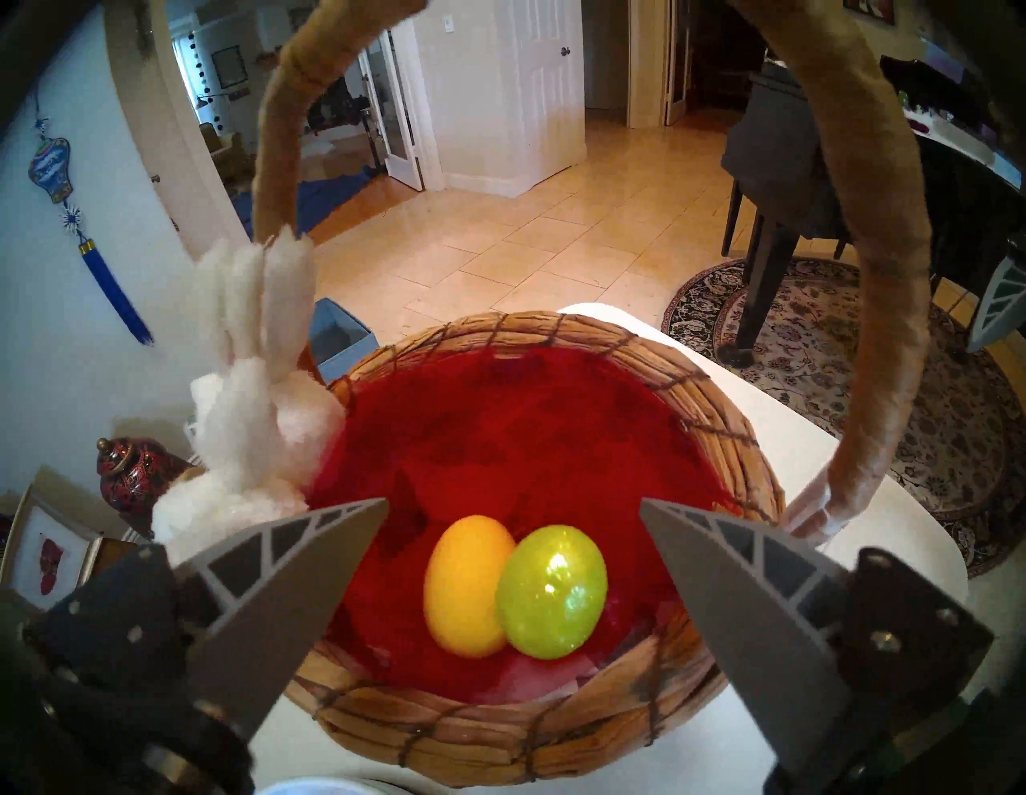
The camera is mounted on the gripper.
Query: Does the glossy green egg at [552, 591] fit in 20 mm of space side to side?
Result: No
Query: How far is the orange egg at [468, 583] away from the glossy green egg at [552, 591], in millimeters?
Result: Approximately 38 mm
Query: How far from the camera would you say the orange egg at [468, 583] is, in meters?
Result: Approximately 0.136 m
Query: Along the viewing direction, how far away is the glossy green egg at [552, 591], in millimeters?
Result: Approximately 111 mm
